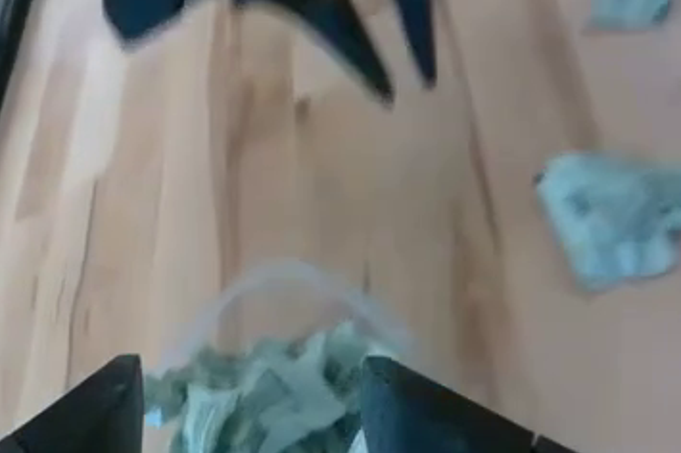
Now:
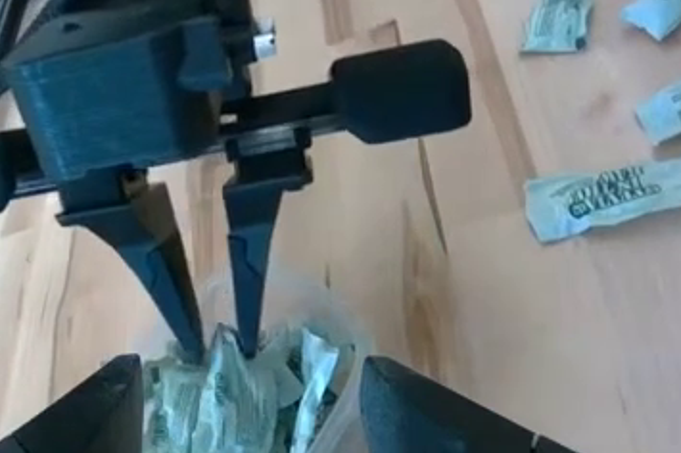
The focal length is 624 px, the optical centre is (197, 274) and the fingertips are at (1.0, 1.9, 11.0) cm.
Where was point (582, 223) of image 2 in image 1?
[663, 224]
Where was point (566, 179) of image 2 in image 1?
[646, 175]
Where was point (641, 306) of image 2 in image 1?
out of view
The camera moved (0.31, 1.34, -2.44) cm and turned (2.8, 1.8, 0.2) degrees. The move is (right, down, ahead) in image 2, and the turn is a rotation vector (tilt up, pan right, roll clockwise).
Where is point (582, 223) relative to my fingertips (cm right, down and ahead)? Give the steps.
Same point in image 1: (663, 224)
Lens distortion: small
Corrected for the turn = (663, 224) rotated by (-2.8, -1.8, -0.2) degrees = (632, 254)
Disparity in x = 632 - 582 = 50 px
Pixels from centre = 632 - 197 = 435 px
Depth = (focal length × move right - pixels from centre × move ahead) / disparity = (624 × 0.31 - 435 × (-2.44)) / 50 = (193.44 - (-1061.4)) / 50 = 1254.84 / 50 = 25.1 cm
Right of the camera ≈ 15.7 cm
Down from the camera ≈ -2.1 cm
Offset = (right, down, depth) - fingertips = (15.7, -2.1, 25.1) - (1.0, 1.9, 11.0) = (14.7, -4.0, 14.1) cm
Between the fingers? no
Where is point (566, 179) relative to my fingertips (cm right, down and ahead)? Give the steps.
Same point in image 1: (646, 175)
Lens distortion: small
Corrected for the turn = (646, 175) rotated by (-2.8, -1.8, -0.2) degrees = (614, 206)
Disparity in x = 614 - 566 = 48 px
Pixels from centre = 614 - 197 = 417 px
Depth = (focal length × move right - pixels from centre × move ahead) / disparity = (624 × 0.31 - 417 × (-2.44)) / 48 = (193.44 - (-1017.48)) / 48 = 1210.92 / 48 = 25.2 cm
Right of the camera ≈ 15.1 cm
Down from the camera ≈ -3.9 cm
Offset = (right, down, depth) - fingertips = (15.1, -3.9, 25.2) - (1.0, 1.9, 11.0) = (14.1, -5.8, 14.2) cm
Between the fingers? no
